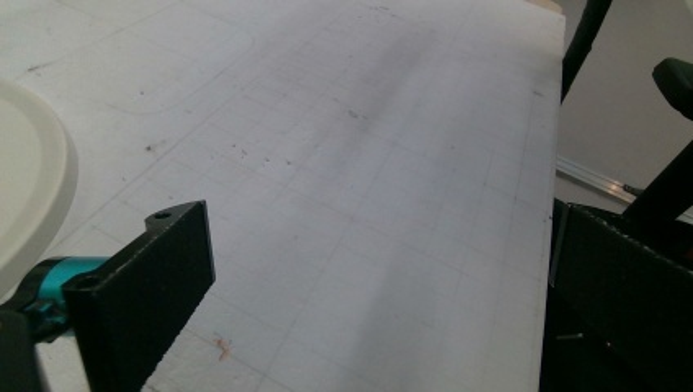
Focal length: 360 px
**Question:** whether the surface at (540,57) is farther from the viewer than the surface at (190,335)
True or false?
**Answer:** True

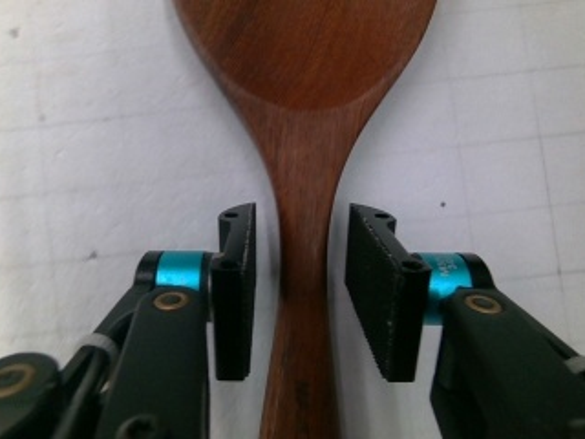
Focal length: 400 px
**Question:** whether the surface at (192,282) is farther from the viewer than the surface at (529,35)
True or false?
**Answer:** False

